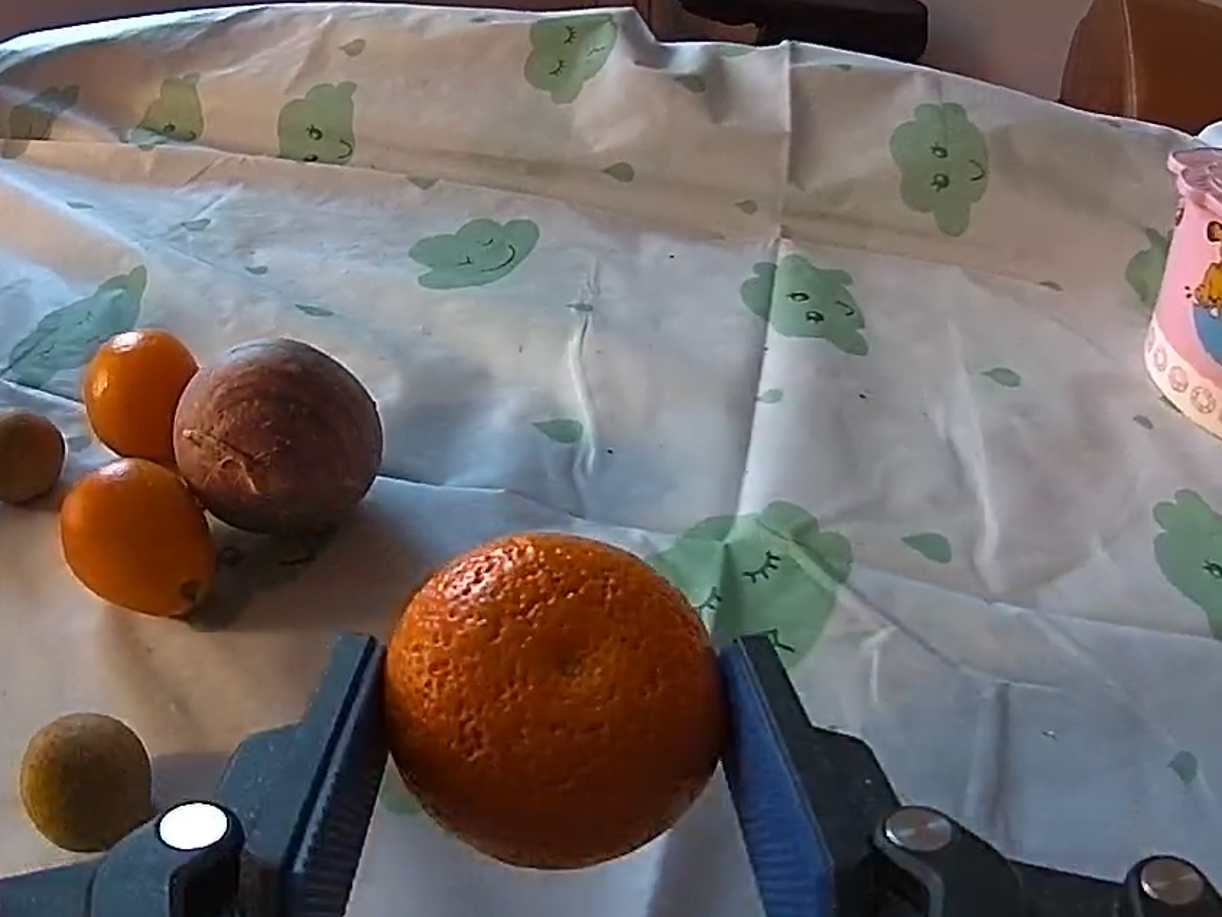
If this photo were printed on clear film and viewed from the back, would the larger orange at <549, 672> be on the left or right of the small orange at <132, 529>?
left

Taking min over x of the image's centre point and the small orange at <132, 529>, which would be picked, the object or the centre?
the object

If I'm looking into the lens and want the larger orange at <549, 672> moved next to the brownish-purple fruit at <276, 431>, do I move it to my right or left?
right

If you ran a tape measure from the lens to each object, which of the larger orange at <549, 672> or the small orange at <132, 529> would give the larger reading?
the small orange

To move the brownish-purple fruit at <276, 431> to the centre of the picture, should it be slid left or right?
right

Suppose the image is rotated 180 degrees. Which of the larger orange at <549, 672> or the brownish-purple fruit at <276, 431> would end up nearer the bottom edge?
the brownish-purple fruit

